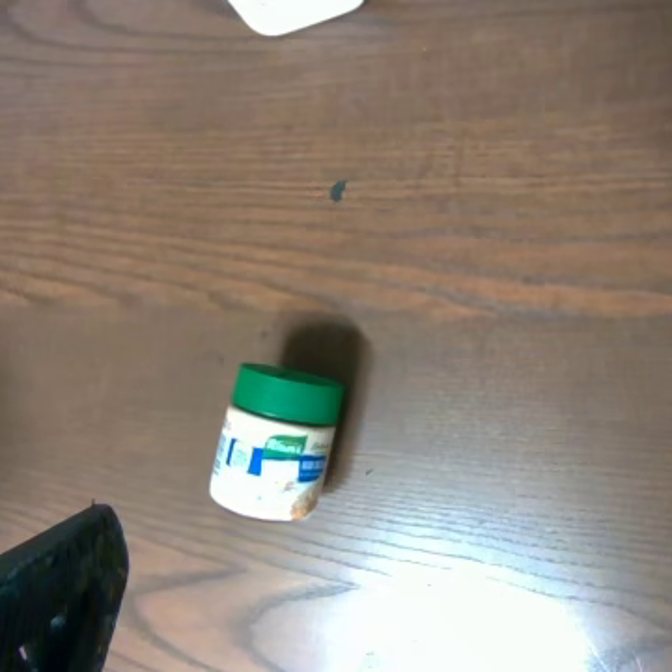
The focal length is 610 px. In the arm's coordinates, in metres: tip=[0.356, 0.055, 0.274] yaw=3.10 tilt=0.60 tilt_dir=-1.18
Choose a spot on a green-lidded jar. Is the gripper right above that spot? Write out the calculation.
Green-lidded jar: at (286, 402)
Where the gripper would land: (551, 440)
Offset right in the image ≈ -0.144 m
Offset up in the image ≈ 0.022 m
Image right, in the arm's axes = (cos(yaw), sin(yaw)) = (cos(3.10), sin(3.10)) = (-0.999, 0.042)
Image up, in the arm's axes = (-sin(yaw), cos(yaw)) = (-0.042, -0.999)
Move = offset right · image right + offset up · image up = -0.144 · (-0.999, 0.042) + 0.022 · (-0.042, -0.999) = (0.143, -0.028) m
Target = tip + move = (0.356, 0.055) + (0.143, -0.028) = (0.499, 0.027) m
Distance to move = √(0.143² + (-0.028)²) = 0.146 m
Lined up (within 0.02 m)? 0.146 ≥ 0.02, so no
